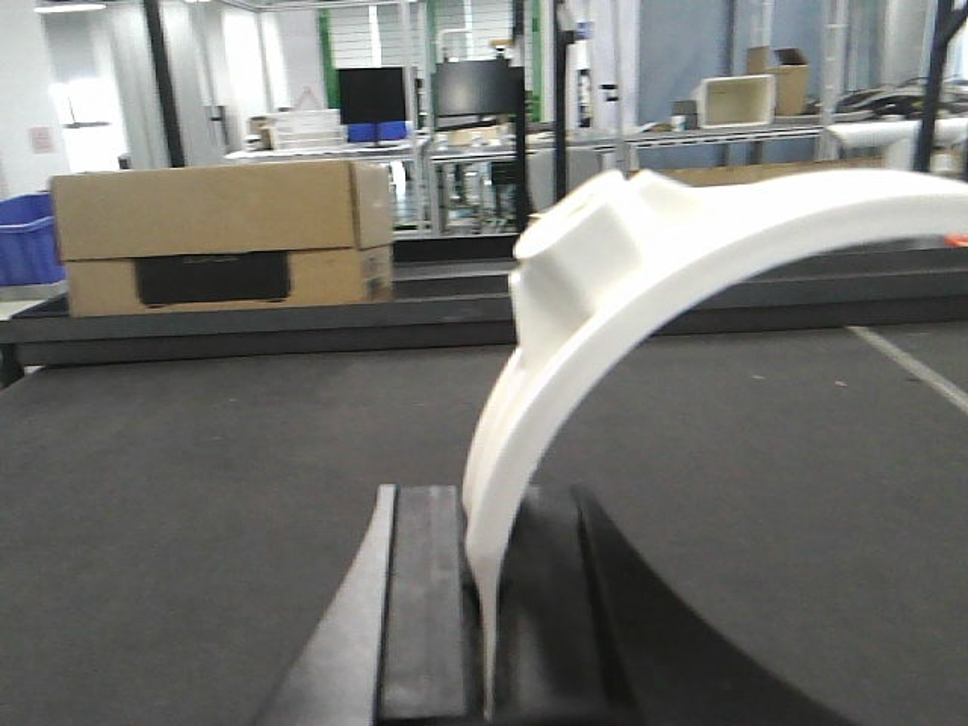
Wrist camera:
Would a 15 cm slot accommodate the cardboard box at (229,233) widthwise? No.
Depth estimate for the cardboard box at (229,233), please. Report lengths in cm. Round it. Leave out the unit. 115
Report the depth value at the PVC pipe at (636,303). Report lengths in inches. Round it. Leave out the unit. 3
